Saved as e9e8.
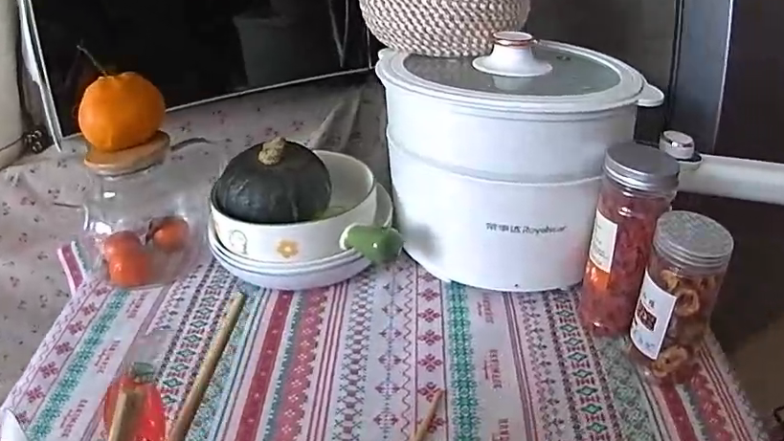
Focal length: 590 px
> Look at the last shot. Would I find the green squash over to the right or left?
left
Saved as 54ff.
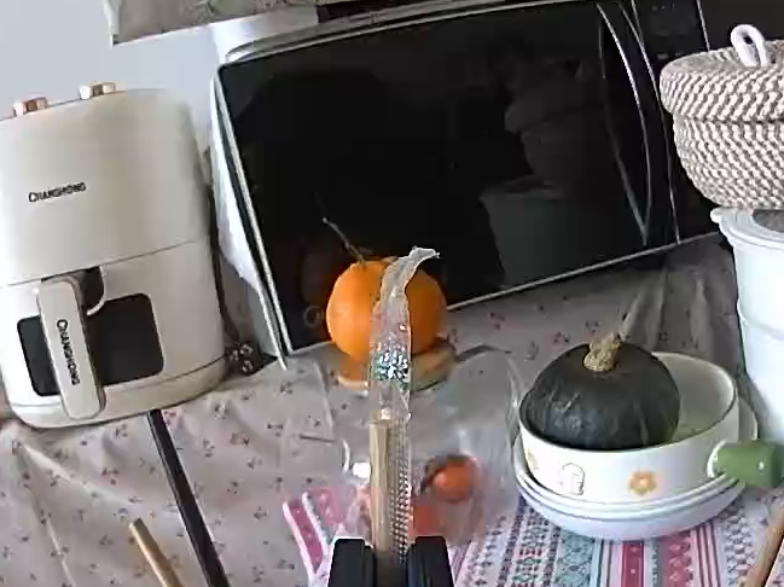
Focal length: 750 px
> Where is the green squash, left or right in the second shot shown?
right
